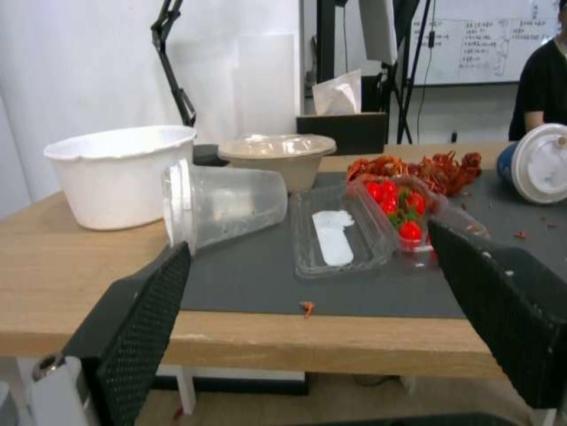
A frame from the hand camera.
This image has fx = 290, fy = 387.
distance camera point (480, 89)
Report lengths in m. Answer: 2.60 m
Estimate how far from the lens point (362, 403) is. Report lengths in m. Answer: 1.14 m
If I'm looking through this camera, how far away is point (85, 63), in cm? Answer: 83 cm
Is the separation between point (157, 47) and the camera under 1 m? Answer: yes
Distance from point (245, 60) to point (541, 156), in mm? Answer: 637 mm
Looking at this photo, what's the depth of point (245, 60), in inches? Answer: 30 in
